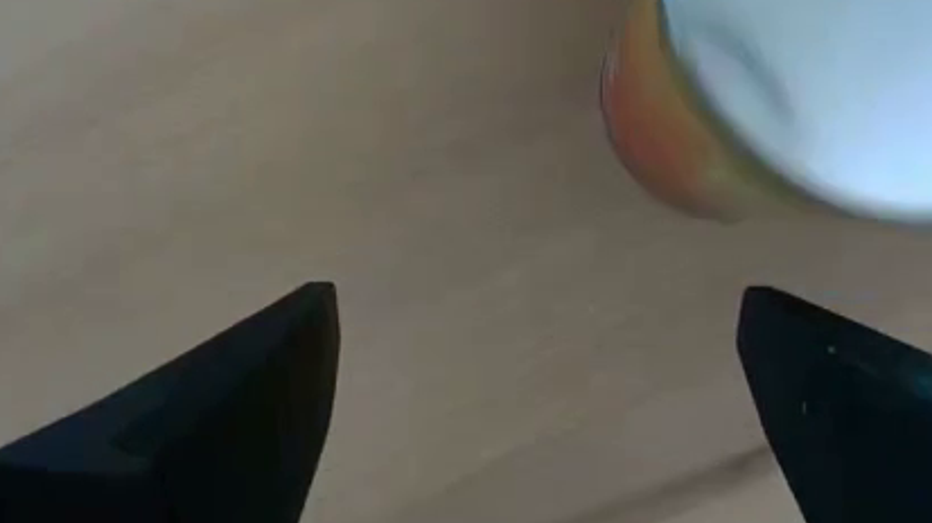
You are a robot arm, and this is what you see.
- Need the vertical delta between the gripper's pointing axis and the can at column 903, row 57 in gripper coordinates. Use centimetres. Tell me briefly.
- Estimate: 4.2 centimeters up.
- How far across, left or right, is the can at column 903, row 57 from the jaws, in centimetres? Tell me briefly.
- Should be 4.0 centimeters right.
